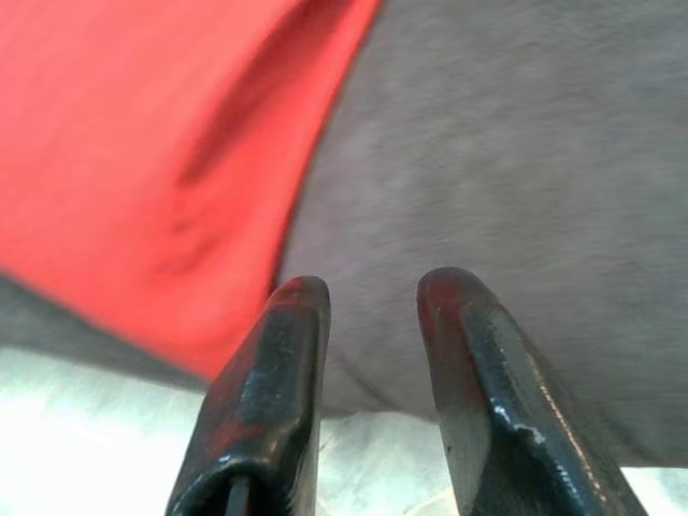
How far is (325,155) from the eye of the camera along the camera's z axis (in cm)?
21.3

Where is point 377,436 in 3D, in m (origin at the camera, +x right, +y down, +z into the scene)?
(0.051, 0.269, 0.634)

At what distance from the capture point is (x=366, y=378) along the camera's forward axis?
0.558 ft

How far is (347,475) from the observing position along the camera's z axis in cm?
62.0

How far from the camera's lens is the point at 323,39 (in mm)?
225

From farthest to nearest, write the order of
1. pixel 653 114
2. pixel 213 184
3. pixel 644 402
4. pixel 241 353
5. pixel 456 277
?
pixel 213 184 > pixel 653 114 > pixel 644 402 > pixel 456 277 > pixel 241 353

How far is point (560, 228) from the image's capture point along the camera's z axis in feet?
0.47

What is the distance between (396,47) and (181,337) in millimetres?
180

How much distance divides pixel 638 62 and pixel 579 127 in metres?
0.04

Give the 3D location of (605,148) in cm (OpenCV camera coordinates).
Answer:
(9.0, -3.6, 14.9)

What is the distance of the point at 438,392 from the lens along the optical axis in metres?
0.09

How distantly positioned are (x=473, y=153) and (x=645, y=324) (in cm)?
8.1

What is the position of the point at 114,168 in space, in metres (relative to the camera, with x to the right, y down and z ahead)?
(-0.113, -0.041, 0.214)

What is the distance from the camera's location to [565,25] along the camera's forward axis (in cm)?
18.1

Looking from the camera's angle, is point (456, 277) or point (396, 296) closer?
point (456, 277)

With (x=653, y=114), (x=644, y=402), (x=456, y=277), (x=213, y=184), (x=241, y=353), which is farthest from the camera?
(x=213, y=184)

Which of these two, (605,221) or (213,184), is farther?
(213,184)

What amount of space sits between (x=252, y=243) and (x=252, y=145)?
0.159 feet

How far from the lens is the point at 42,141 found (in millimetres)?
234

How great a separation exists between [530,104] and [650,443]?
4.79 inches

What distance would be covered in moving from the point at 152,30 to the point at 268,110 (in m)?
0.09

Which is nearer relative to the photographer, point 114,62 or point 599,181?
point 599,181

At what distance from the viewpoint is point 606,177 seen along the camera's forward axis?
0.14 metres
